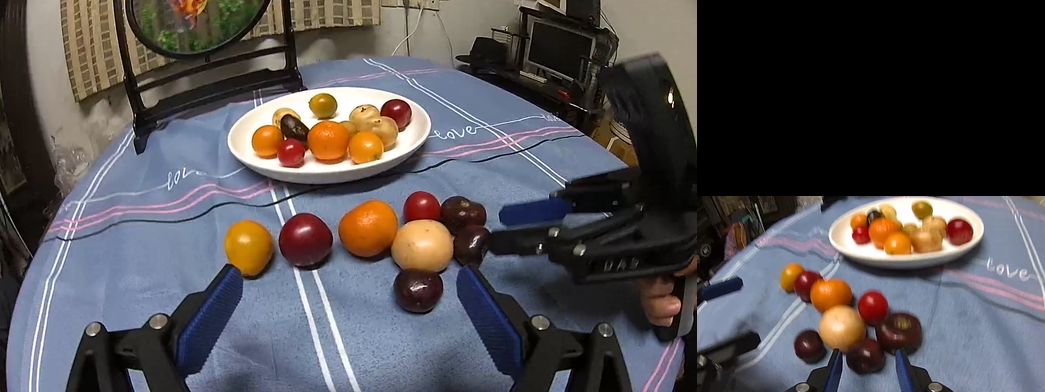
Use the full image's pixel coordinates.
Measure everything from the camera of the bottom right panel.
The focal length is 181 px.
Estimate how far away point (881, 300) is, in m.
0.166
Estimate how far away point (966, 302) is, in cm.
16.7
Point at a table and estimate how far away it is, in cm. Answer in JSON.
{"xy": [975, 351], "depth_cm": 13.5}
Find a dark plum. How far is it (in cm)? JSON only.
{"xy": [865, 356], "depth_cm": 13.5}
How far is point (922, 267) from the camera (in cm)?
20.8
